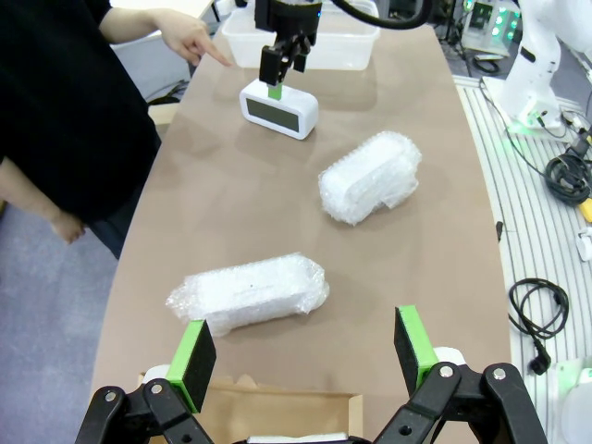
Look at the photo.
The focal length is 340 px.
Input: how big is the roll lengthwise
In inches, please.
Output: 6.9 inches
Input: How far into the scene is the roll, counting from the camera (inches)?
Output: 14.7 inches
Input: With the gripper opened to 2 inches, will the roll fit between the fingers?
Output: no
Input: Any idea how far the roll @ (248, 292) is from the clock @ (277, 107) (inches)?
Output: 12.6 inches
